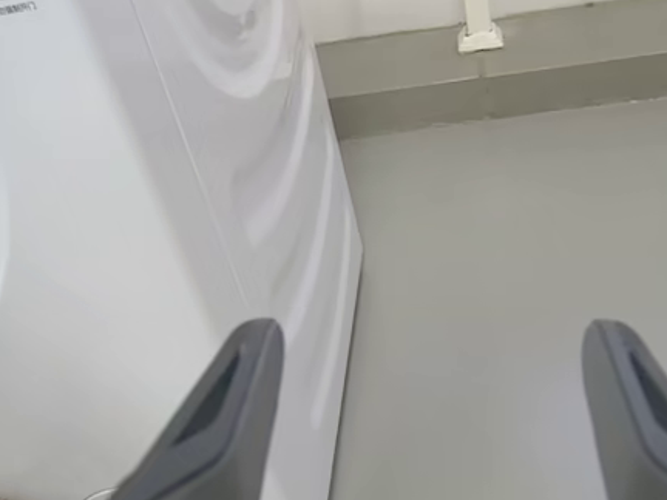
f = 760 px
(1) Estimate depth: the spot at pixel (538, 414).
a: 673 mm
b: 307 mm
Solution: a
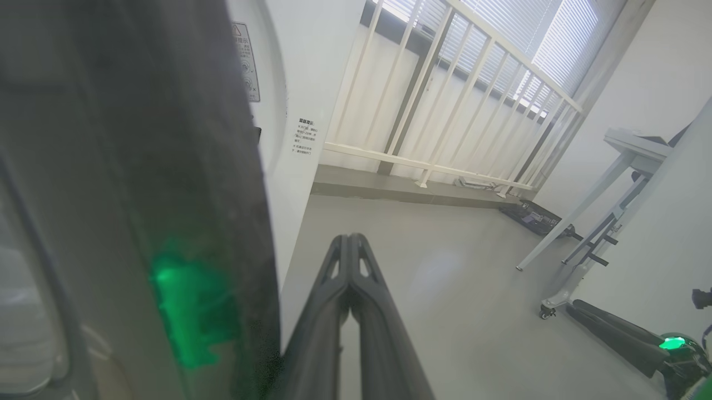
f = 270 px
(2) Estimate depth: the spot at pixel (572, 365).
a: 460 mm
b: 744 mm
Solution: b
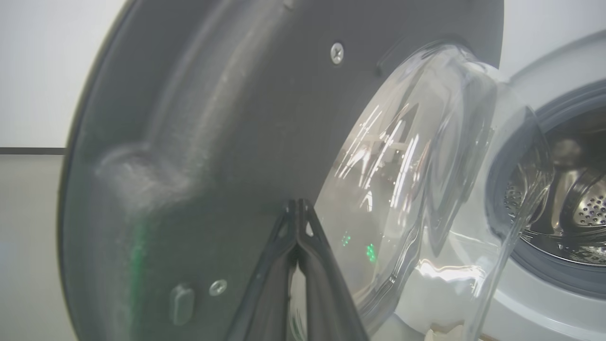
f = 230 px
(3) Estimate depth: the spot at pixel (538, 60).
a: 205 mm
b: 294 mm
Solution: b
